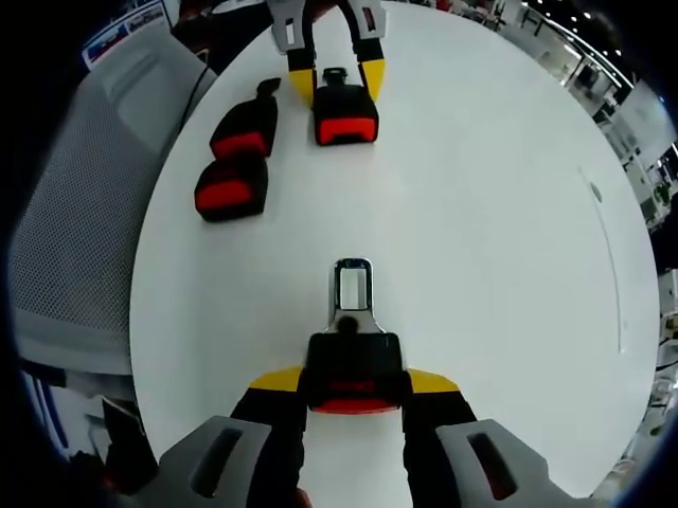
Camera-to-pixel (x=224, y=338) range?
A. 13.3 cm B. 3.9 cm C. 7.2 cm D. 24.8 cm

A.

Seen from the camera, which is farther off, pixel (x=285, y=97) or pixel (x=291, y=217)?
A. pixel (x=285, y=97) B. pixel (x=291, y=217)

A.

Quick check: how far is pixel (x=224, y=338) from pixel (x=517, y=195)?
A. 28.0 cm B. 42.9 cm C. 65.8 cm D. 18.3 cm

A.

Can you estimate how far pixel (x=291, y=217) is from pixel (x=504, y=119)?
A. 30.7 cm B. 61.2 cm

A.

